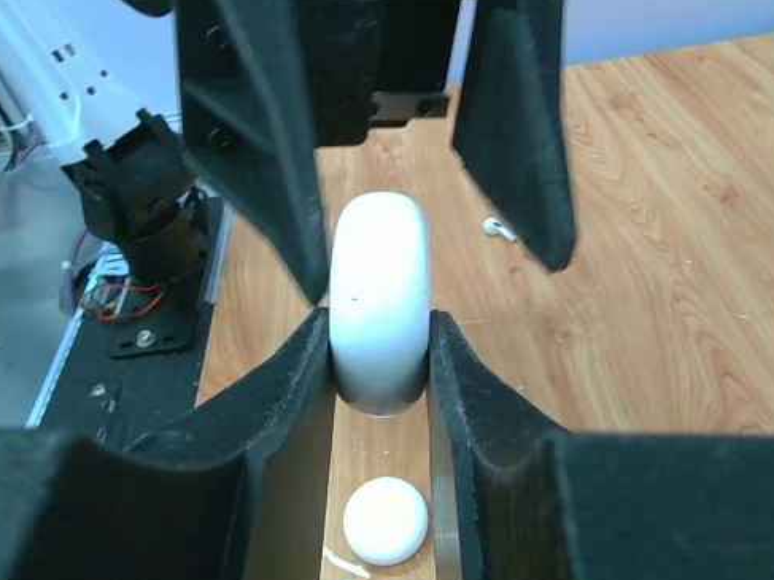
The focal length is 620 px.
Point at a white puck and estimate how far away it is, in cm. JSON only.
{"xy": [385, 510], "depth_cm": 35.6}
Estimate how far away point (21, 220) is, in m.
0.663
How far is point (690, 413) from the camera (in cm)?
39.9
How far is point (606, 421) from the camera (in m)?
0.402
